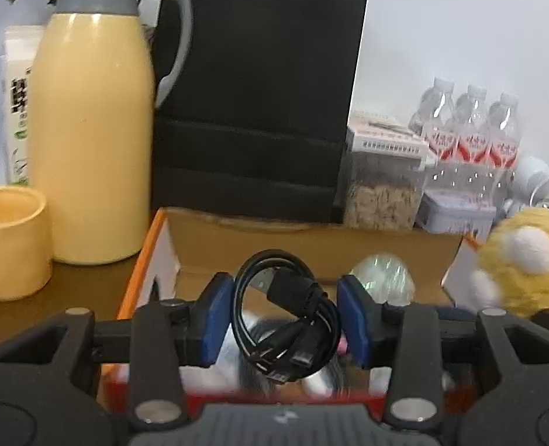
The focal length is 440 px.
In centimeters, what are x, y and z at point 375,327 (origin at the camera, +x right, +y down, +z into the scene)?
(2.5, 2.7, 10.7)

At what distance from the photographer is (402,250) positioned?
1.487 ft

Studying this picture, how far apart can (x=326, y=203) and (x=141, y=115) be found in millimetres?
267

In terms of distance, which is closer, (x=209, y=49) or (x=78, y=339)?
(x=78, y=339)

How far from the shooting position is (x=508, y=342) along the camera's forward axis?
81 millimetres

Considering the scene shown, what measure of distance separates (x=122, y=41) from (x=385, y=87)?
0.412 meters

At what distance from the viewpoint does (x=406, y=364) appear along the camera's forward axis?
0.253ft

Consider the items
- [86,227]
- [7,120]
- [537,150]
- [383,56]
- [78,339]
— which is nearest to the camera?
[78,339]

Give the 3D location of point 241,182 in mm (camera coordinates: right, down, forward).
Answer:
(-43, -52, 557)

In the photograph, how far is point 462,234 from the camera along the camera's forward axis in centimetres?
45.5

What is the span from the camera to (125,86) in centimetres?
38.2

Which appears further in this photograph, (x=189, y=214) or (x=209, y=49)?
(x=209, y=49)

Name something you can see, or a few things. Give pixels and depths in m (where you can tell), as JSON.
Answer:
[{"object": "milk carton", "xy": [17, 113], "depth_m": 0.438}, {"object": "tall yellow thermos jug", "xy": [92, 142], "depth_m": 0.382}, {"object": "coiled black cable", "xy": [286, 321]}, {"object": "red cardboard box", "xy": [172, 247]}, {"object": "clear crumpled plastic ball", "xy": [380, 274]}, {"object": "black paper bag", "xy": [261, 90], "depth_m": 0.518}]

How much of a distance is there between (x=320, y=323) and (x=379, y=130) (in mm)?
427

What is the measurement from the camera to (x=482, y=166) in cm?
63.7

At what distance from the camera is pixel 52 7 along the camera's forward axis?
1.801 feet

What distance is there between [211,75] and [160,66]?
66 mm

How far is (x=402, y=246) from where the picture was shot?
0.451 m
